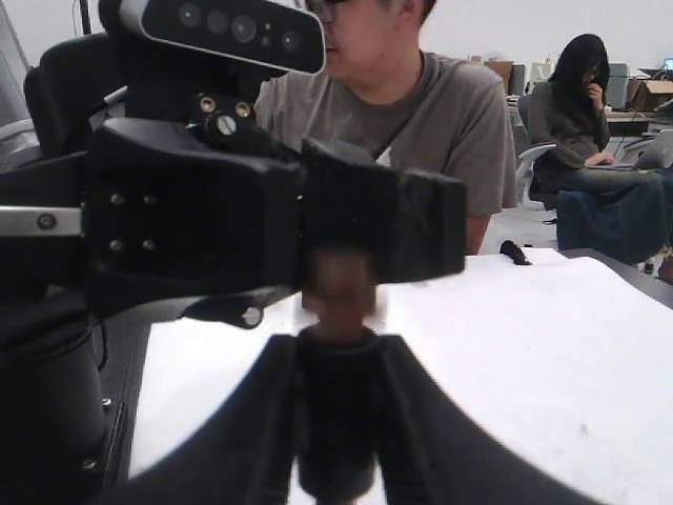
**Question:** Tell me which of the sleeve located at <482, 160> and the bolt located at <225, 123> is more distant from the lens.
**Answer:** sleeve

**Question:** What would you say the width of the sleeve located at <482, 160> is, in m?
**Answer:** 0.089

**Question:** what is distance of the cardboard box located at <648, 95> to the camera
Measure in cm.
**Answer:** 342.4

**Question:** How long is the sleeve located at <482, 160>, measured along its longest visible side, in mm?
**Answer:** 166

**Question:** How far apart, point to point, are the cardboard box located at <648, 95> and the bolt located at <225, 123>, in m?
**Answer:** 3.956

